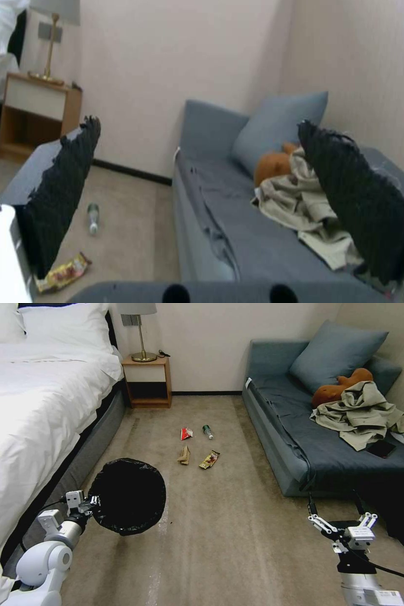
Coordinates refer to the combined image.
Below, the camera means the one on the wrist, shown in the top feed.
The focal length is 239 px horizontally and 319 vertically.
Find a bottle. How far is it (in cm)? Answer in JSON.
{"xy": [92, 217], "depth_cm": 117.0}
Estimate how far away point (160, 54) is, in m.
1.977
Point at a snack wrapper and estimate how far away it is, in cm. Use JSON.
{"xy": [64, 271], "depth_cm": 85.3}
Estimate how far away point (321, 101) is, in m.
1.225
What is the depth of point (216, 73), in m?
2.028
